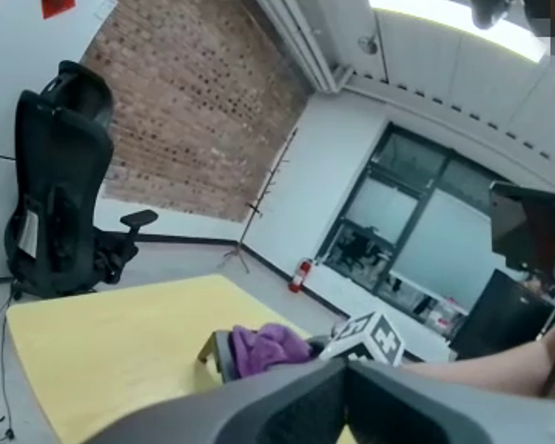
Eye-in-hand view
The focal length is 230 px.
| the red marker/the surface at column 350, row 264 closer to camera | No red marker visible |
| estimated depth of the surface at column 296, row 70 (m) | 2.60 |
| range the surface at column 338, row 281 to the surface at column 338, row 255 (m) | 0.37 |
